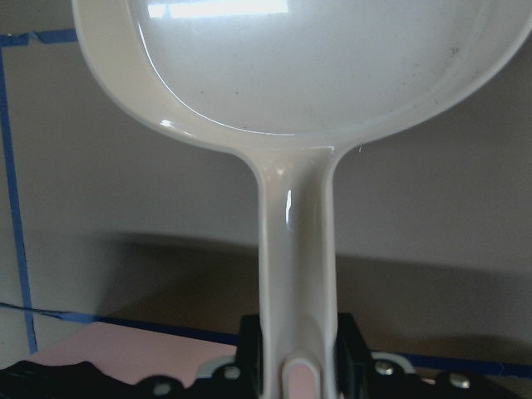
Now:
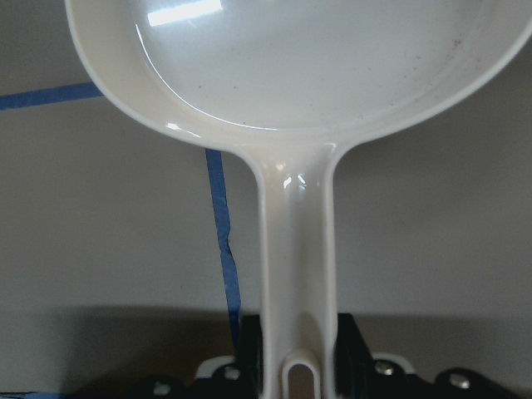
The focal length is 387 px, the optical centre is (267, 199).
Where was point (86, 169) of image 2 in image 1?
hidden
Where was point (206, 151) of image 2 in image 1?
hidden
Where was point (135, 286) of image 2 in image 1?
[174, 217]
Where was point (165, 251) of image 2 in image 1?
[206, 186]
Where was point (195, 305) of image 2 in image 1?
[229, 239]
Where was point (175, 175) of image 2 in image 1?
hidden
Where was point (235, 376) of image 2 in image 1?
on the gripper
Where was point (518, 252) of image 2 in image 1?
out of view
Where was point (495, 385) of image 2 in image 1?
on the gripper
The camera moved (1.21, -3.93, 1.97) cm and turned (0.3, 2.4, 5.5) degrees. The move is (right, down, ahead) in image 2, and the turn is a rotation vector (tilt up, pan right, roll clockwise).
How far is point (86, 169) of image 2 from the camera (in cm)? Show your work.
In image 1: hidden, so can't triangulate
Depth by eye ≈ 26.8 cm
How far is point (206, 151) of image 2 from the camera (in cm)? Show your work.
In image 1: hidden, so can't triangulate
Depth by eye ≈ 24.8 cm
